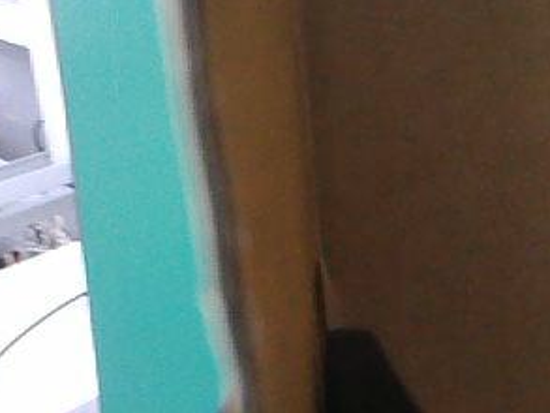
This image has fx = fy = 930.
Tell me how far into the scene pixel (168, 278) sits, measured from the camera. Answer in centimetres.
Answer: Around 44.8 centimetres.
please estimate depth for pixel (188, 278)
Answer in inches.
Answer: Around 17.0 inches.
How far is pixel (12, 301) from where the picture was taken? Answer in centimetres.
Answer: Around 161.0 centimetres.
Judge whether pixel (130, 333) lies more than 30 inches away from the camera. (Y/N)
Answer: N.
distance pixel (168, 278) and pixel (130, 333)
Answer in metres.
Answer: Around 0.062 metres.
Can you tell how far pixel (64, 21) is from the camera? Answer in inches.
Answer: Around 17.4 inches.
